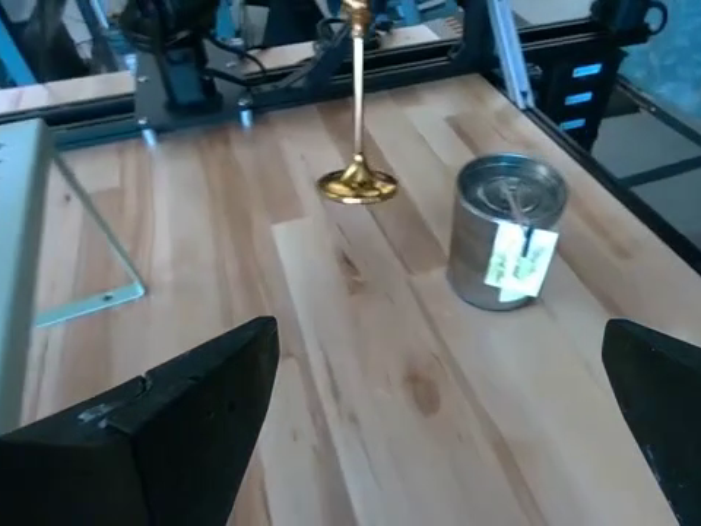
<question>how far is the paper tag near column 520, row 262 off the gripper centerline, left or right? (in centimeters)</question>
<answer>Right by 6.7cm</answer>
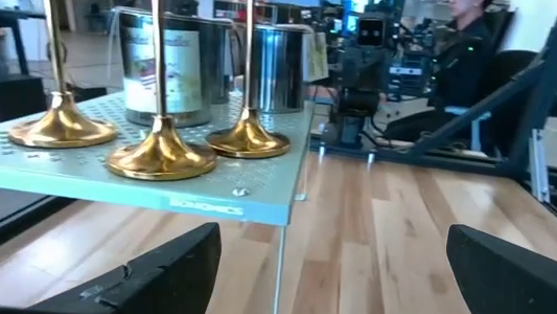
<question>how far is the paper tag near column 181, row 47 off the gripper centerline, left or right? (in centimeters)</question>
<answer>Left by 11.3cm</answer>
